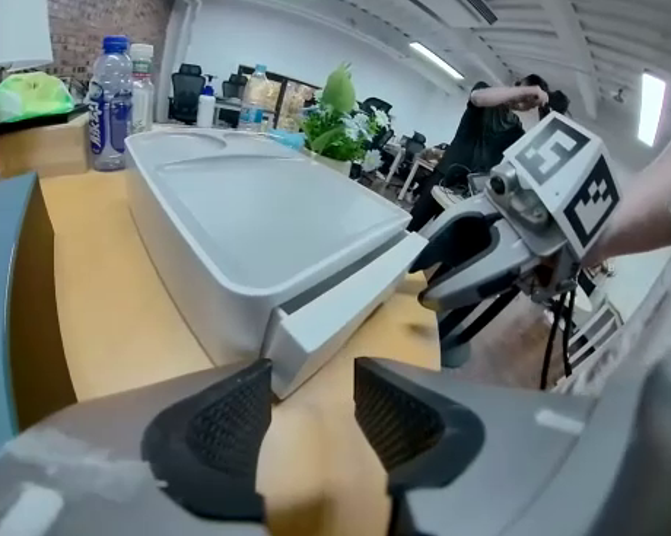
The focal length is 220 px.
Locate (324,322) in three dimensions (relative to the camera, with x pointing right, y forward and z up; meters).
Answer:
(-0.004, 0.096, -0.024)

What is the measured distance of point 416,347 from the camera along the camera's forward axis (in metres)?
0.206

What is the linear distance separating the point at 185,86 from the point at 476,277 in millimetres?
3765

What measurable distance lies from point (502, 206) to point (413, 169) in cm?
368.1

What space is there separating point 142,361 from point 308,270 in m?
0.123

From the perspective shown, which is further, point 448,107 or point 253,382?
point 448,107

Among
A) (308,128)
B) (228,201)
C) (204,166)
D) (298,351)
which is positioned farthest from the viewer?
(308,128)

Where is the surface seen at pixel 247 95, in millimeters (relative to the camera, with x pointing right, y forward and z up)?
(-232, 470, 478)

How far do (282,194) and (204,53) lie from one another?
14.346 ft

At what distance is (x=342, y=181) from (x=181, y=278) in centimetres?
18.5

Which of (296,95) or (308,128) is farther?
(296,95)

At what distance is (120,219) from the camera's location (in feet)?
0.573

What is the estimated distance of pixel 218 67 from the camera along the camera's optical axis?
7.837 feet

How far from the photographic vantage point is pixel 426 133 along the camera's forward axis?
385.7 cm

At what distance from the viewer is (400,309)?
0.788 feet

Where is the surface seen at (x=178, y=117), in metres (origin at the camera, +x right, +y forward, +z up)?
(-2.169, 2.212, 2.127)

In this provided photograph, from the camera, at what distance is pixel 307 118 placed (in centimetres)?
32.5

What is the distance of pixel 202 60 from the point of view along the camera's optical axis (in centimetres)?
223.1

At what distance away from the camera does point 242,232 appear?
105 millimetres

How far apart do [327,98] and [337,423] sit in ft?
1.269

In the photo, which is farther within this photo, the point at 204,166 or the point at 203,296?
the point at 204,166

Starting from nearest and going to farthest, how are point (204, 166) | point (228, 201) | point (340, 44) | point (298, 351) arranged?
point (298, 351) < point (228, 201) < point (204, 166) < point (340, 44)

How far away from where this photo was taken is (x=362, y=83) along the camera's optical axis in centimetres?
310.8
